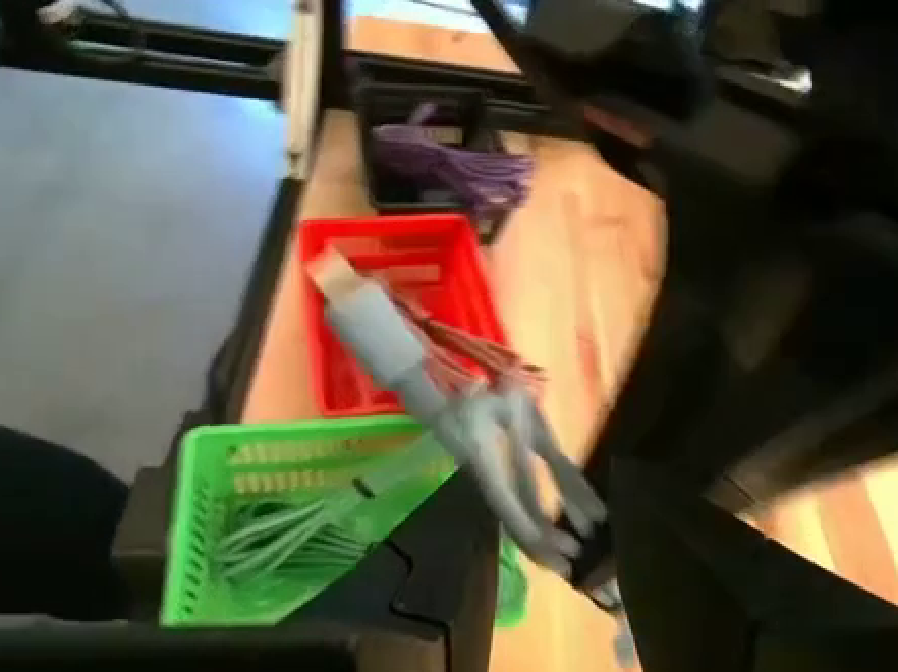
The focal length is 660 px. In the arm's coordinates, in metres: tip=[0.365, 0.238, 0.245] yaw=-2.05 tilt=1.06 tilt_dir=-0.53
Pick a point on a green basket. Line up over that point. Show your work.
Green basket: at (275, 534)
Going straight down, the gripper lands: below the image
Error right in the image ≈ -0.103 m
Error up in the image ≈ 0.093 m
Image right, in the arm's axes = (cos(yaw), sin(yaw)) = (cos(-2.05), sin(-2.05)) = (-0.461, -0.887)
Image up, in the arm's axes = (-sin(yaw), cos(yaw)) = (0.887, -0.461)
Move = error right · image right + error up · image up = -0.103 · (-0.461, -0.887) + 0.093 · (0.887, -0.461) = (0.130, 0.048) m
Target = tip + move = (0.365, 0.238) + (0.130, 0.048) = (0.495, 0.286) m
Length of the move = √(0.130² + 0.048²) = 0.139 m
Lined up before moving (within 0.02 m)? 0.139 ≥ 0.02, so no
